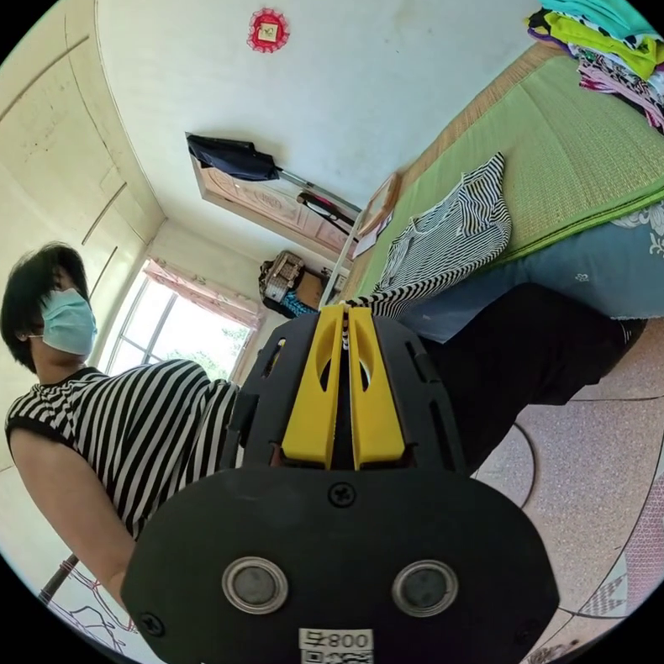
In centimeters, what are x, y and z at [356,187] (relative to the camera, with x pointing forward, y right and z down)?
(147.3, 16.9, -102.1)

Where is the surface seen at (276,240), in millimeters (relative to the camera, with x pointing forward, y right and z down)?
(2643, -671, -1079)

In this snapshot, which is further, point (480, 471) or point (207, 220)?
point (207, 220)

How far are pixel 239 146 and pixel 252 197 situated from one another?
2.535 ft

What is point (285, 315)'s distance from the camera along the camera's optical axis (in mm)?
3243

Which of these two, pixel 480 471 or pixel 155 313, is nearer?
pixel 480 471

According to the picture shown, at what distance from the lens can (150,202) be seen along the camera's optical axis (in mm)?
2449

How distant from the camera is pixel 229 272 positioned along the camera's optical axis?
128.38 inches

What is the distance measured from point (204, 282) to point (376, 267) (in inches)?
116.83

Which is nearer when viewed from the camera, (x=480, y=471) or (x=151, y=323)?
(x=480, y=471)

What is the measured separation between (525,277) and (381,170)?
1329mm

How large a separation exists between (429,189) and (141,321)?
420.3 centimetres

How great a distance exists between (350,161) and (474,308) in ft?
4.367

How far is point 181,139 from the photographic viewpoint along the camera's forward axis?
1.388 metres

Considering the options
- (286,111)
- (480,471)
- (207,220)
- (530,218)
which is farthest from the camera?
(207,220)

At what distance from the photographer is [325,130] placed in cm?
108.3

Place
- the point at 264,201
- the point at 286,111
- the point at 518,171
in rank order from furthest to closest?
the point at 264,201
the point at 286,111
the point at 518,171

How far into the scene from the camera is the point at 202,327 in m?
3.334

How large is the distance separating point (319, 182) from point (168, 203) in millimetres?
2572

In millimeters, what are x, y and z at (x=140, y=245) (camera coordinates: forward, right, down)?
(2729, -2923, -1233)

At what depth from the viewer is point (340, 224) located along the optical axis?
5.784ft

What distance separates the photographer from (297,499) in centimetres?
4.7

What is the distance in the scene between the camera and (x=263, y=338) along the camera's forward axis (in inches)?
133.36
